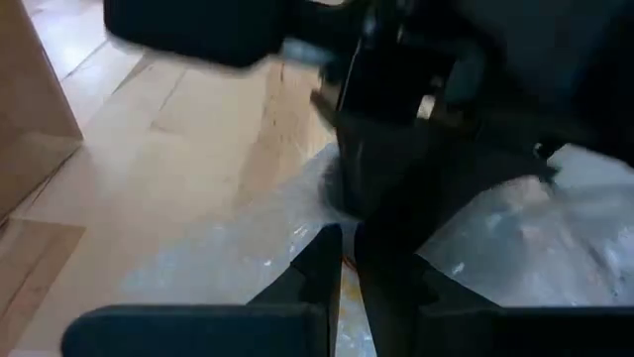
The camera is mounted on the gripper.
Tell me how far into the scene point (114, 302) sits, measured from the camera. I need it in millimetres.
173
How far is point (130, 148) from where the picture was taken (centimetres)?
24.5
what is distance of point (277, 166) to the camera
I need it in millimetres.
264
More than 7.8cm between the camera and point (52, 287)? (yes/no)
Yes.
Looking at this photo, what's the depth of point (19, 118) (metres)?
0.183
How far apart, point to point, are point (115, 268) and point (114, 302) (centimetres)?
2.0
